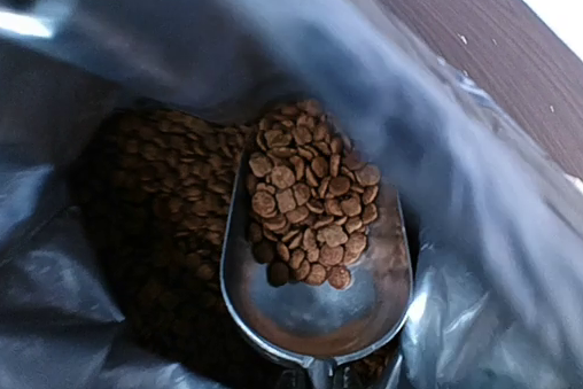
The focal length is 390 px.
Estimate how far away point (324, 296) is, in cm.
11.7
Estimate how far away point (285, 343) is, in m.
0.102
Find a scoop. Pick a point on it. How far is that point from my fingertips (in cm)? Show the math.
Where the fingertips would meet: at (320, 385), depth ~ 9.2 cm
Scoop: at (304, 326), depth ~ 11.0 cm
Ahead = object depth - fingertip depth = 11.0 - 9.2 = 1.8 cm
Right of the fingertips ~ -0.5 cm
Down from the fingertips ~ -1.0 cm
Total distance = sqrt(ahead**2 + right**2 + down**2) = sqrt(1.8**2 + (-0.5)**2 + (-1.0)**2) = 2.1 cm
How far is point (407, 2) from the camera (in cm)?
44.5
